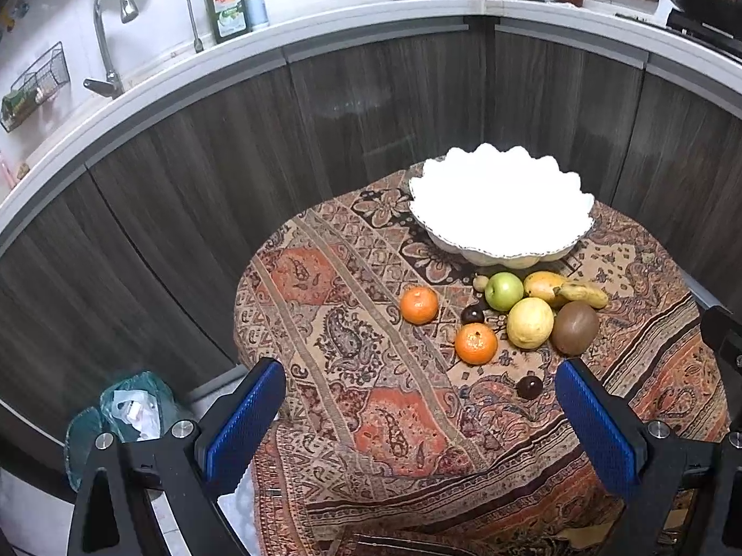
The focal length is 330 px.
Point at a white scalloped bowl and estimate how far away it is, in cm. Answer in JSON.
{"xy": [508, 209], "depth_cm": 53.6}
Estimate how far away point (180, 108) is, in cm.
37.8
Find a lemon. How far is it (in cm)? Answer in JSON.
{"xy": [529, 319], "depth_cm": 33.9}
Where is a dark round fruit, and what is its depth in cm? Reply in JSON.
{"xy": [473, 314], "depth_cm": 38.7}
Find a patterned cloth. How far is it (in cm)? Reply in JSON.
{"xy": [404, 469], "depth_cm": 27.3}
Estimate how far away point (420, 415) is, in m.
0.321
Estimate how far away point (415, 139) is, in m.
0.700
